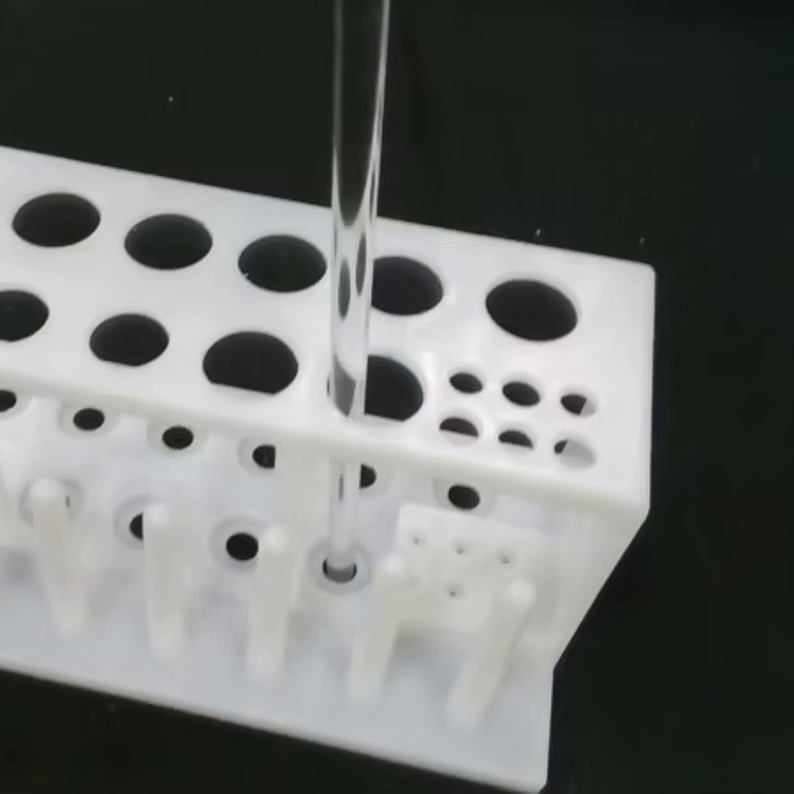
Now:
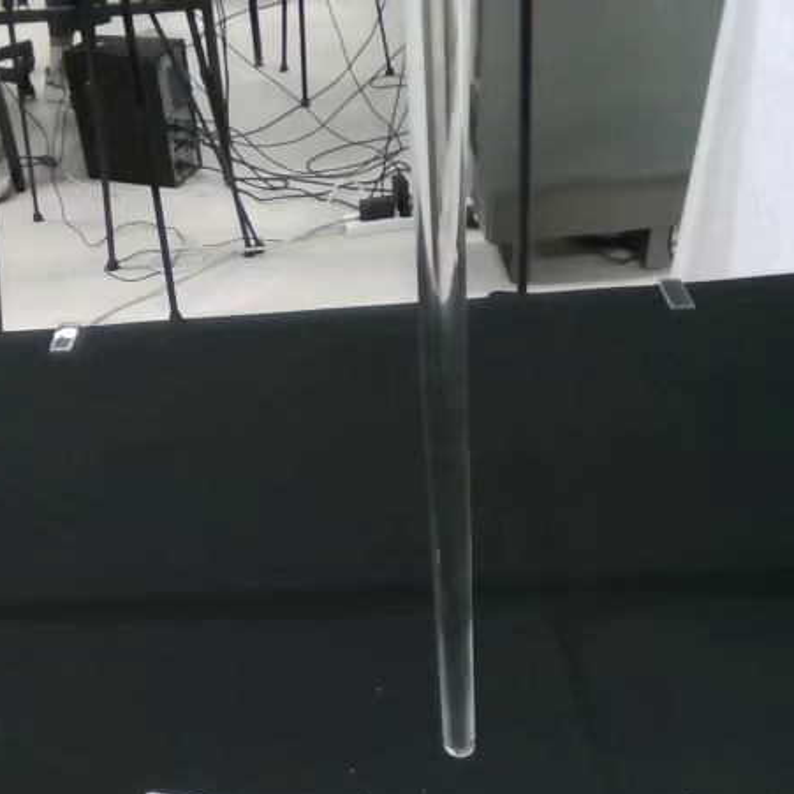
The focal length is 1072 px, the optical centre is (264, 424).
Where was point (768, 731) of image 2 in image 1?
[643, 167]
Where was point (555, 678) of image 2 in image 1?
[396, 102]
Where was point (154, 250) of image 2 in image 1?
out of view
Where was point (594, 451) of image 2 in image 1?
out of view
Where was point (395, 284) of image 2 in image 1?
out of view
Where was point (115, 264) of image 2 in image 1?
out of view
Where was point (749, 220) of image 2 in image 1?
out of view
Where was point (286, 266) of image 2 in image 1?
out of view
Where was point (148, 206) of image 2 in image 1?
out of view
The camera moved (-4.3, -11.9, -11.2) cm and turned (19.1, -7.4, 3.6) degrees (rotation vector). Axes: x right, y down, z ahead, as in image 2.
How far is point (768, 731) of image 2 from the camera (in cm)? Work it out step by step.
Same point in image 1: (643, 167)
Lens distortion: small
Corrected for the turn = (643, 167) rotated by (-19.1, 7.4, -3.6) degrees = (788, 497)
Disparity in y = 497 - 731 = -234 px
Pixels from centre = 497 - 424 = 73 px
Depth = (focal length · move down - pixels from centre · move ahead) / disparity = (1072 · (-11.9) - 73 · (-11.2)) / (-234) = (-12756.8 - (-817.6)) / (-234) = -11939.2 / (-234) = 51.0 cm
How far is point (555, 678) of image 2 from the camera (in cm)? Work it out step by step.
Same point in image 1: (396, 102)
Lens distortion: small
Corrected for the turn = (396, 102) rotated by (-19.1, 7.4, -3.6) degrees = (523, 454)
Disparity in y = 454 - 678 = -224 px
Pixels from centre = 454 - 424 = 30 px
Depth = (focal length · move down - pixels from centre · move ahead) / disparity = (1072 · (-11.9) - 30 · (-11.2)) / (-224) = (-12756.8 - (-336)) / (-224) = -12420.8 / (-224) = 55.4 cm
